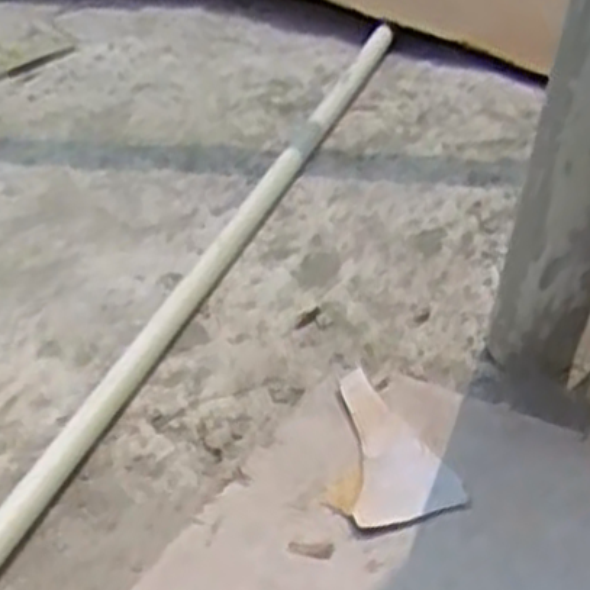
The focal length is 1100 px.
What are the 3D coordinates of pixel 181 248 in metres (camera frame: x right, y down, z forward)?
(-0.109, -0.043, 1.074)

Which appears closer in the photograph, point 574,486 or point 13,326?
point 574,486

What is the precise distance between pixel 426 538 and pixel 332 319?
0.962 ft

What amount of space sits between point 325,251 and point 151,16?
0.628 metres

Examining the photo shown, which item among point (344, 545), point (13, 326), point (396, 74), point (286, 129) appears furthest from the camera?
point (396, 74)

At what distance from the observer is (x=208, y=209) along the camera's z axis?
1138mm

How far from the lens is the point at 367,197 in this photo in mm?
1189

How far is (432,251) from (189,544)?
45.0 centimetres

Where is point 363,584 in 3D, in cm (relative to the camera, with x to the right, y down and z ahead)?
(4.5, 19.0, 71.0)

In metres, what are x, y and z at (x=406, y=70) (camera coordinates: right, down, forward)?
(0.137, -0.274, 1.433)

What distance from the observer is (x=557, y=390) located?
2.915 ft

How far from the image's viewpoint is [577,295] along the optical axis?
2.737ft

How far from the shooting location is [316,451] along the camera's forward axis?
80.4 centimetres

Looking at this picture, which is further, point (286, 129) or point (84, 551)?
point (286, 129)

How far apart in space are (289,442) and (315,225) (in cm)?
34.8

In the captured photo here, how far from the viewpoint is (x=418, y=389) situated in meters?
0.883

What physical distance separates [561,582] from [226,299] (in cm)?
42.6

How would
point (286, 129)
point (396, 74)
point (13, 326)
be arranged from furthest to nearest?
1. point (396, 74)
2. point (286, 129)
3. point (13, 326)

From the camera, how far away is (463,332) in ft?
3.173

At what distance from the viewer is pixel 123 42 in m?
1.512

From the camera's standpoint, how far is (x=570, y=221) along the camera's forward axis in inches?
29.95

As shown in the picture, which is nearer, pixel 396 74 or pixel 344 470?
pixel 344 470

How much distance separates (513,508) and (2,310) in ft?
1.637
